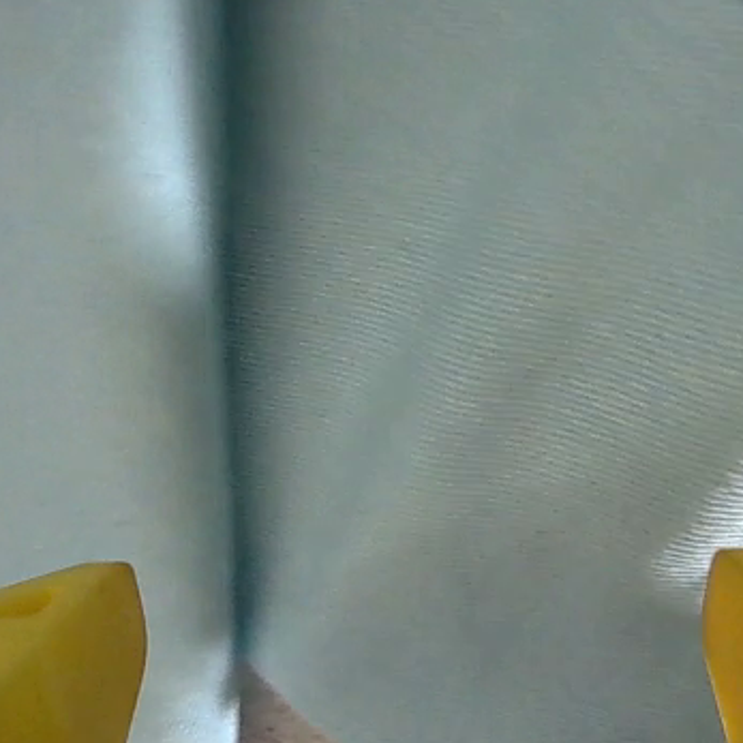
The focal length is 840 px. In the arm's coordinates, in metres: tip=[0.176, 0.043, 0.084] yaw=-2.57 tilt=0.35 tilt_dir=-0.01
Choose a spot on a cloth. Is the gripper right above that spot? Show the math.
Cloth: pixel (583, 305)
Going straight down, the gripper lands at: (526, 380)
Offset right in the picture: about 0.010 m
Offset up in the picture: about 0.015 m
Picture right, in the arm's axes = (cos(yaw), sin(yaw)) = (cos(-2.57), sin(-2.57)) = (-0.841, -0.541)
Picture up, in the arm's axes = (-sin(yaw), cos(yaw)) = (0.541, -0.841)
Move = offset right * picture right + offset up * picture up = 0.010 * (-0.841, -0.541) + 0.015 * (0.541, -0.841) = (0.000, -0.018) m
Target = tip + move = (0.176, 0.043) + (0.000, -0.018) = (0.176, 0.025) m
Length of the move = sqrt(0.000^2 + (-0.018)^2) = 0.018 m
Lined up (within 0.02 m)? 0.018 < 0.02, so yes
